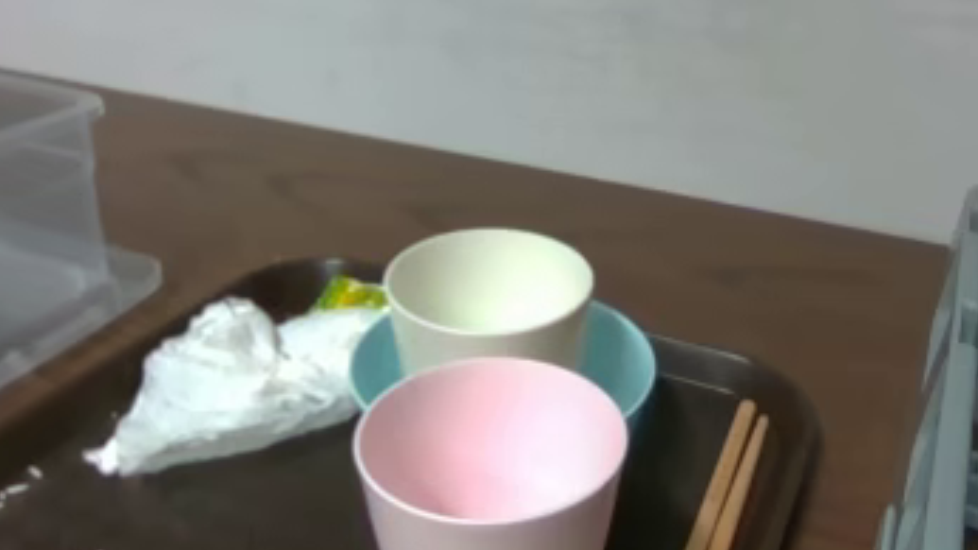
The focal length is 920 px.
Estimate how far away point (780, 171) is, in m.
0.617
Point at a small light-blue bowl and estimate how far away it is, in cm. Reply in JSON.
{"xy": [616, 367], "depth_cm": 37.4}
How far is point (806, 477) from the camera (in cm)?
38.5
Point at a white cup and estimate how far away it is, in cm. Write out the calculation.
Position in the image: (491, 284)
Endpoints: (390, 303), (591, 296)
Size in the image = √((591 − 390)² + (303 − 296)²) = 201 px
Actual size ≈ 7.1 cm
Depth = focal length × actual size / size in the image = 920 × 7.1 / 201 = 32.5 cm
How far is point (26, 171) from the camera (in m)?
0.410
